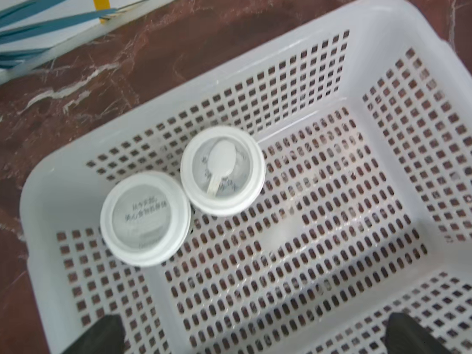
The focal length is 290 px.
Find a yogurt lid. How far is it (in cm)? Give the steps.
Location: (221, 162)
Opposite edges: (223, 126), (223, 215)
Size in pixels = 215 − 126 = 89 px
True size ≈ 7.0 cm
Distance = focal length × true size ÷ size in pixels = 290 × 7.0 ÷ 89 = 22.8 cm
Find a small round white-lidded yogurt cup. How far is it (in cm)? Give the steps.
Location: (145, 210)
Opposite edges: (105, 240), (186, 198)
Size in pixels = √((186 − 105)² + (240 − 198)²) = 91 px
True size ≈ 7.0 cm
Distance = focal length × true size ÷ size in pixels = 290 × 7.0 ÷ 91 = 22.3 cm
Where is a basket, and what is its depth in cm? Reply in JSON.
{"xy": [402, 213], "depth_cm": 30.1}
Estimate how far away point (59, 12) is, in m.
0.346
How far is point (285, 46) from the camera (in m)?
0.234
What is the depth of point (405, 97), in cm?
26.3
